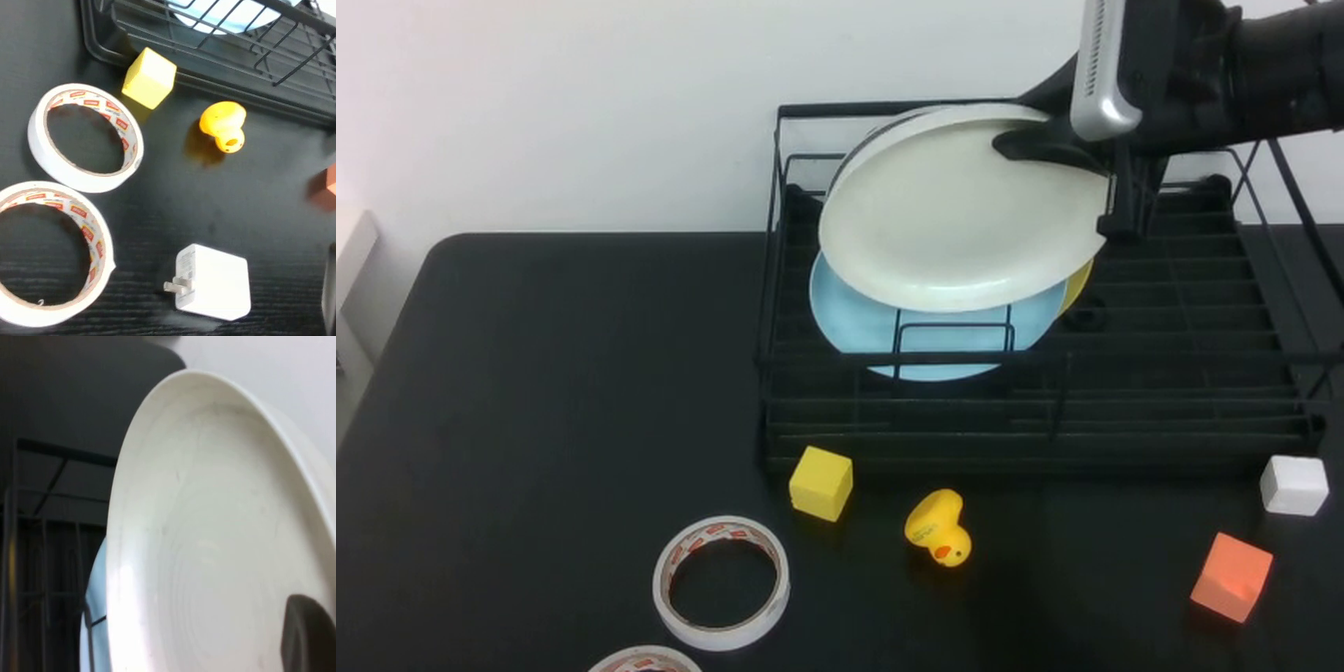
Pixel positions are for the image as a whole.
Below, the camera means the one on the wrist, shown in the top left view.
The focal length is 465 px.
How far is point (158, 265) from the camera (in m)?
0.379
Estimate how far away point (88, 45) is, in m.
0.464
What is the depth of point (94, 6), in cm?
46.7
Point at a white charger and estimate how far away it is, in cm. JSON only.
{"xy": [212, 282], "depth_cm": 36.2}
